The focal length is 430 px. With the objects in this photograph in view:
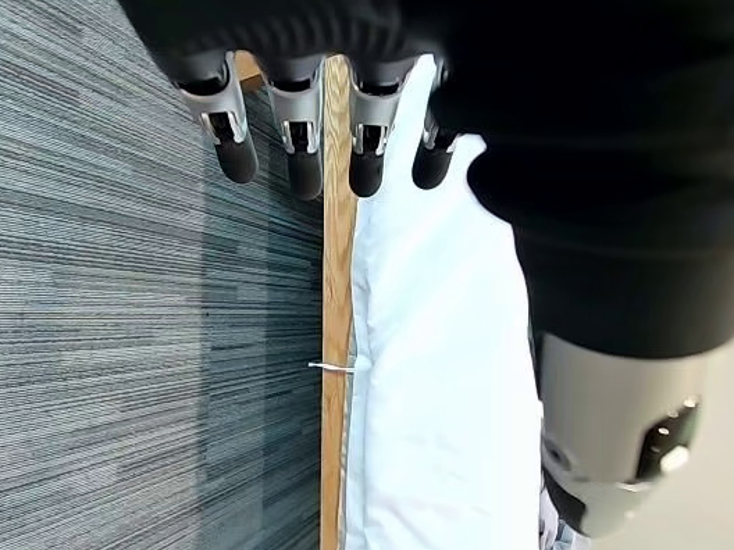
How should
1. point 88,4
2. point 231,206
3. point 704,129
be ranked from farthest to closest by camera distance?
point 231,206
point 88,4
point 704,129

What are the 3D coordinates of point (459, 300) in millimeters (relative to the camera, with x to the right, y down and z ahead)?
(125, 35, 589)

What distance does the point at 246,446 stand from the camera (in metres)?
0.884

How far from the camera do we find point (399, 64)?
111mm

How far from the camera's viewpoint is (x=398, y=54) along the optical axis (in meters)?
0.075

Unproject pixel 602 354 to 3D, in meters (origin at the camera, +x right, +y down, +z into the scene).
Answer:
(0.040, 0.013, 0.073)

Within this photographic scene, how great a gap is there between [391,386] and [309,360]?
50.0cm

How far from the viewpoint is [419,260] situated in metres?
0.611

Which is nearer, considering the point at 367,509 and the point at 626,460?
the point at 626,460

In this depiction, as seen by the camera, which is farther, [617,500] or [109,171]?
[109,171]

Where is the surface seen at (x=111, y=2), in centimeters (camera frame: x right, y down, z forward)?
(-38.2, -40.9, 66.2)

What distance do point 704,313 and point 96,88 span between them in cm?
78.0

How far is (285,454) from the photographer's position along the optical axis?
987 mm

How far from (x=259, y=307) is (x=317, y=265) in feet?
0.733

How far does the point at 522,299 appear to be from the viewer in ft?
1.881

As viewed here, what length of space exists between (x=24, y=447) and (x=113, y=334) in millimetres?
178

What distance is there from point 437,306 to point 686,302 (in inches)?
21.07

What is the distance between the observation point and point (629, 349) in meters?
0.070

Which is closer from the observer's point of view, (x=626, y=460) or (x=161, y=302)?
(x=626, y=460)

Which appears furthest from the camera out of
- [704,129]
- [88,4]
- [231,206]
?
[231,206]

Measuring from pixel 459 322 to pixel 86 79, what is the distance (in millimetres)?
630

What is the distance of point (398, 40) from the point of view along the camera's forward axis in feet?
0.224

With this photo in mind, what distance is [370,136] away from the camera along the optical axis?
15.1cm
